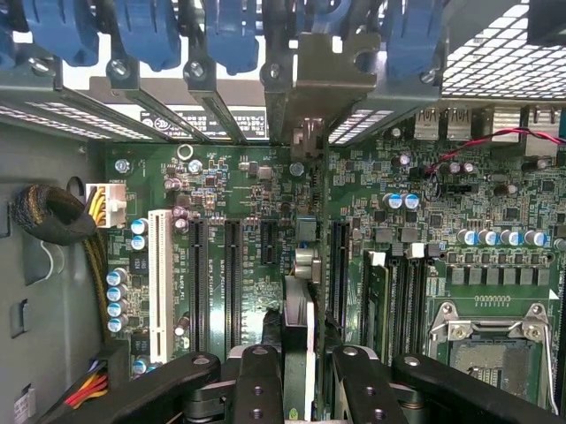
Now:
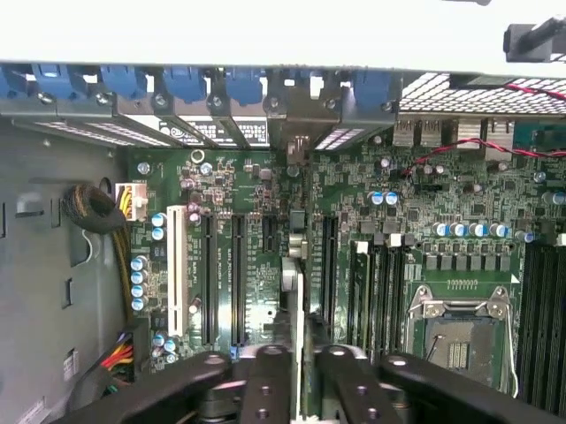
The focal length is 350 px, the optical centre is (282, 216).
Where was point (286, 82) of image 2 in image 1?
[290, 44]
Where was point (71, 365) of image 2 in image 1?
[26, 405]
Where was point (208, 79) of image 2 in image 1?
[184, 39]
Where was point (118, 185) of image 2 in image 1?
[89, 186]
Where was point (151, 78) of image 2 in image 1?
[106, 37]
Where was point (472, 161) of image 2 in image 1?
[506, 157]
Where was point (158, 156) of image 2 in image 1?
[139, 152]
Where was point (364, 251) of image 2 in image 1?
[381, 263]
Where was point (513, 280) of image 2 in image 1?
[551, 296]
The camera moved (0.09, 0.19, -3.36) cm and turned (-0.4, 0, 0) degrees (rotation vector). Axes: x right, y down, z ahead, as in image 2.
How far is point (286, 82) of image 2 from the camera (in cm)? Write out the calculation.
Same point in image 1: (290, 44)
Lens distortion: small
With the camera's turn undone = (290, 44) rotated by (0.4, 0, 0) degrees = (290, 41)
Disparity in y = 41 - 82 = -41 px
Pixels from centre = 41 - 216 = -175 px
Depth = (focal length * move down - pixels from centre * move ahead) / disparity = (350 * 0.19 - (-175) * (-3.36)) / (-41) = (66.5 - 588) / (-41) = -521.5 / (-41) = 12.7 cm
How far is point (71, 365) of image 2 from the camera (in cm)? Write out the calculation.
Same point in image 1: (26, 405)
Lens distortion: small
With the camera's turn undone = (26, 405) rotated by (0.4, 0, 0) degrees = (27, 402)
Disparity in x = 27 - 71 = -44 px
Pixels from centre = 27 - 282 = -255 px
Depth = (focal length * move right - pixels from centre * move ahead) / disparity = (350 * 0.09 - (-255) * (-3.36)) / (-44) = (31.5 - 856.8) / (-44) = -825.3 / (-44) = 18.8 cm
